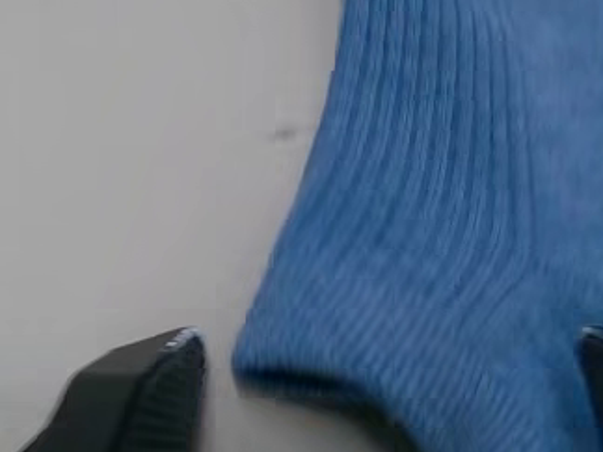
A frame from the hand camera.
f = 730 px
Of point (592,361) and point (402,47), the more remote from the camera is point (402,47).
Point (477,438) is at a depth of 0.09 m.
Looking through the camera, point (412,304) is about 0.10 m away.
